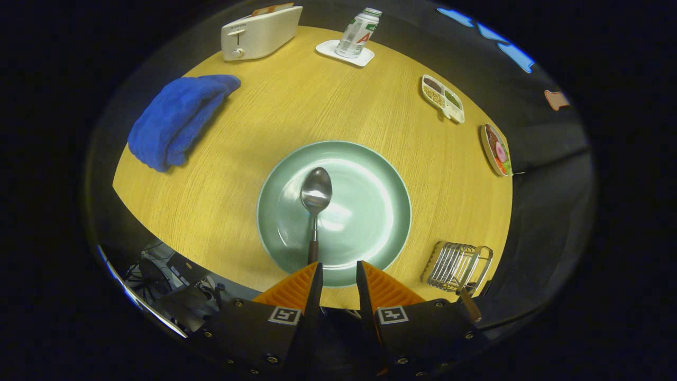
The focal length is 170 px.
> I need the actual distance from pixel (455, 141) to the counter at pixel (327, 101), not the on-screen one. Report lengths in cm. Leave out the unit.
32.7
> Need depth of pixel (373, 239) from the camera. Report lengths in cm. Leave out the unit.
23.4
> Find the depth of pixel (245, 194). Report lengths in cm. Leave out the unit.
20.0
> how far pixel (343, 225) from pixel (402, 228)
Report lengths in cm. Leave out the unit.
8.6
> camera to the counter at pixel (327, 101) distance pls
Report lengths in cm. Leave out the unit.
25.4
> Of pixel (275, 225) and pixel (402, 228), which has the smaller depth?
pixel (275, 225)
